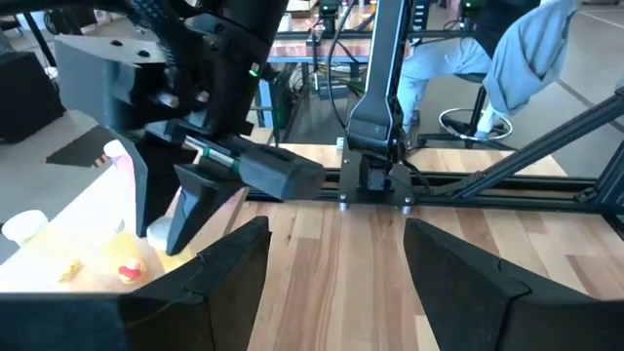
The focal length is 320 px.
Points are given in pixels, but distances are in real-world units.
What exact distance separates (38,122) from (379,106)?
3.340m

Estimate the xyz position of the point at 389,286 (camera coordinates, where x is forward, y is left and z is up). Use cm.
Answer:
(41.7, -10.0, -14.3)

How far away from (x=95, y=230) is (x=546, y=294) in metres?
0.375

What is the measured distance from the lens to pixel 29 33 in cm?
348.0

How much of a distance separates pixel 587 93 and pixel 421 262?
11.723 feet

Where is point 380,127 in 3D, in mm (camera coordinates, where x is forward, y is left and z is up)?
(475, -100, 76)

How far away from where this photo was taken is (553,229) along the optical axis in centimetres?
47.8

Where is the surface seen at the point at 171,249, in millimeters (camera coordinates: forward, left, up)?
(222, 101, -50)

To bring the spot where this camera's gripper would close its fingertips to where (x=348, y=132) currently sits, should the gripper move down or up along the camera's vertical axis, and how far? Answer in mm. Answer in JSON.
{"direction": "up", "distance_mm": 91}

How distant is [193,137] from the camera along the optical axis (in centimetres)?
19.2

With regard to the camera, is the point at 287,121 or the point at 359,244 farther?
the point at 287,121

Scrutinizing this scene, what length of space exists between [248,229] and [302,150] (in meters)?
0.599

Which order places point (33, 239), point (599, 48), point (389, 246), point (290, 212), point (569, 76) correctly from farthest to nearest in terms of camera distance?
point (599, 48), point (569, 76), point (290, 212), point (389, 246), point (33, 239)

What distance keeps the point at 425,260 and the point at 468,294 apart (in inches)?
0.78

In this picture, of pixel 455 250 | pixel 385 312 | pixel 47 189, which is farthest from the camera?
pixel 47 189

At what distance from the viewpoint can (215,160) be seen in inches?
7.62

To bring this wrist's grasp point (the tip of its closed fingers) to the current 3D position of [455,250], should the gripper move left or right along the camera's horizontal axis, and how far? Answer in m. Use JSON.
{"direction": "right", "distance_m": 0.026}

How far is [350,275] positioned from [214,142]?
12.18 inches

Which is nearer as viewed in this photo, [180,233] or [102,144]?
[180,233]

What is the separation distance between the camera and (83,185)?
80.59 inches

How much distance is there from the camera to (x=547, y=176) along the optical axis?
1.780 feet

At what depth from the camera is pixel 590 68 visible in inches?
121.95

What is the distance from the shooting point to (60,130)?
2697mm

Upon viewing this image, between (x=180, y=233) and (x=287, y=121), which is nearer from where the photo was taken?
(x=180, y=233)

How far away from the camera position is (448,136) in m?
2.106

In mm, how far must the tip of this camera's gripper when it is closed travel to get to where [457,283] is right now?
42

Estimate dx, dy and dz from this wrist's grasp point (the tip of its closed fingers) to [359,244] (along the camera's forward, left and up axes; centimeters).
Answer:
(36.7, -5.8, -8.1)
